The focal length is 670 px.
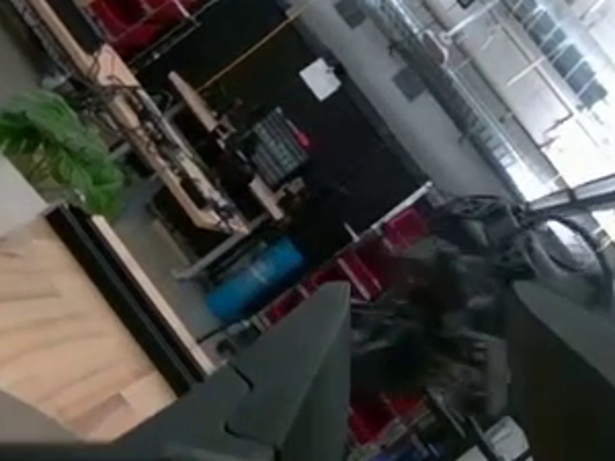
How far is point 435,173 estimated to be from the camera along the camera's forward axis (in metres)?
4.648

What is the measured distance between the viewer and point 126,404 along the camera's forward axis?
0.648 metres

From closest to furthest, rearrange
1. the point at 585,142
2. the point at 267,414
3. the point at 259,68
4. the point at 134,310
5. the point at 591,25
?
the point at 267,414 < the point at 134,310 < the point at 591,25 < the point at 585,142 < the point at 259,68

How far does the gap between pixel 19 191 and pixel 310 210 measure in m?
3.884

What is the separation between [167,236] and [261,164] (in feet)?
2.557

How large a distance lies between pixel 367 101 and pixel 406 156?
19.25 inches

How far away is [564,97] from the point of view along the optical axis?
13.609 feet

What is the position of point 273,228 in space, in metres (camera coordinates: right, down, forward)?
(-0.208, -0.018, 4.391)

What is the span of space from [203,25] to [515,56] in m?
2.187

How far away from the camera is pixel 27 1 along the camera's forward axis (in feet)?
6.883

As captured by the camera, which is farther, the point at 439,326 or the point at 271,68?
the point at 271,68

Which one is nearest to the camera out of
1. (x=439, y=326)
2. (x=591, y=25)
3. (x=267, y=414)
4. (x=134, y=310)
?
(x=267, y=414)

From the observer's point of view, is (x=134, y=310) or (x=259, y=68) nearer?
(x=134, y=310)

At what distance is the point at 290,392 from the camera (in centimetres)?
7.0

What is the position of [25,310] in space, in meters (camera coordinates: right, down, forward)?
(-0.242, 0.069, 0.604)

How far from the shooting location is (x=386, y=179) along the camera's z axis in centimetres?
456.9

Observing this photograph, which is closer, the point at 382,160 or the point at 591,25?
the point at 591,25

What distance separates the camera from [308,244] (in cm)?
442.0

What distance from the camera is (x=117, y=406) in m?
0.632

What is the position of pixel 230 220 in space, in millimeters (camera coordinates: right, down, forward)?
(-258, -38, 2330)

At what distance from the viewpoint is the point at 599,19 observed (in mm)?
3642

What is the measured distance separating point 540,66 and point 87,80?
3253 millimetres

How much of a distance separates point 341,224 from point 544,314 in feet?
14.434
